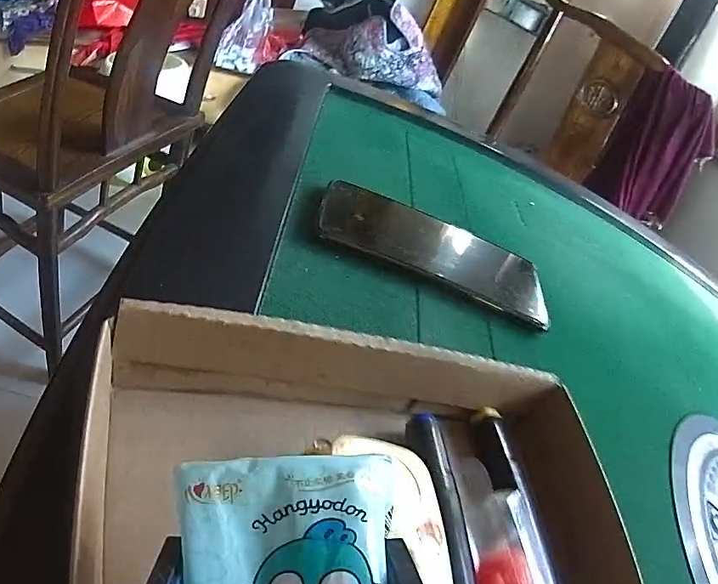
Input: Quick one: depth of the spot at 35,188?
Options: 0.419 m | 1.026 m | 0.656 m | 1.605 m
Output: 0.656 m
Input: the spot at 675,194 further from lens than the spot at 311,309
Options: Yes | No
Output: Yes
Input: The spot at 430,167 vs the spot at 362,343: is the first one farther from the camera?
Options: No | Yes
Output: Yes
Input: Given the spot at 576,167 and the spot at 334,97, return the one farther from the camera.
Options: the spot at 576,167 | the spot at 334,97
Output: the spot at 576,167
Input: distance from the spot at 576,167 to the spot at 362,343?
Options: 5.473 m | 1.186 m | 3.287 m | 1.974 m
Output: 1.186 m
